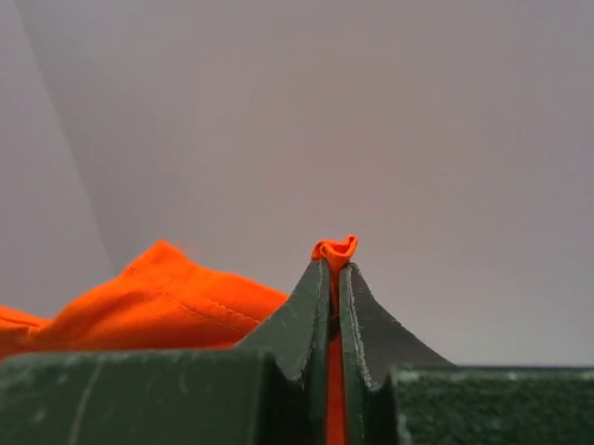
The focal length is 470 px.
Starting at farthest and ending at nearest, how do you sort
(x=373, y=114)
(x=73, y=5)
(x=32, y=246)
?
(x=32, y=246)
(x=73, y=5)
(x=373, y=114)

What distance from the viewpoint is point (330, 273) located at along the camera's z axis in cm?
13.3

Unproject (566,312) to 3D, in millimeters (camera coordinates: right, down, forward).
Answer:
(433, 145, 716)

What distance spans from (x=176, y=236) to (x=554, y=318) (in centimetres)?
72.2

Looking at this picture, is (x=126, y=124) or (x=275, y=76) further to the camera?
(x=126, y=124)

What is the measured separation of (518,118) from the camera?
59.9 centimetres

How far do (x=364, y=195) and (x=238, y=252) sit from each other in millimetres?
303

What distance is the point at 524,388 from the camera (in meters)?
0.031

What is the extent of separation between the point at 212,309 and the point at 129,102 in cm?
78.6

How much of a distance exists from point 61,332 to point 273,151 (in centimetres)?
61.4

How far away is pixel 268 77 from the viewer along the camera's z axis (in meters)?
0.723

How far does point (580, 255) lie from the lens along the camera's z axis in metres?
0.662

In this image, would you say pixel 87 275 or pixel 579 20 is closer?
pixel 579 20

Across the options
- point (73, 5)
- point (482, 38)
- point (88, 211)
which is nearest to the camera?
point (482, 38)

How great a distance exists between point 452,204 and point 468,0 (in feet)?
0.949

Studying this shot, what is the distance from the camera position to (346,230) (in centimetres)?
80.6

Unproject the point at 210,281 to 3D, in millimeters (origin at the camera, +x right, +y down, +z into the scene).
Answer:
(-32, 22, 181)

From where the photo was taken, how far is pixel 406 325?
856 millimetres

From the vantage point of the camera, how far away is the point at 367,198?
75.9 cm

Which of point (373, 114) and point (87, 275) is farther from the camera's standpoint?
point (87, 275)

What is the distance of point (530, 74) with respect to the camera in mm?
565

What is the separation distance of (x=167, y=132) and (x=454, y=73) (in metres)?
0.513

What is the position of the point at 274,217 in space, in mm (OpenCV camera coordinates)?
(-39, -10, 855)
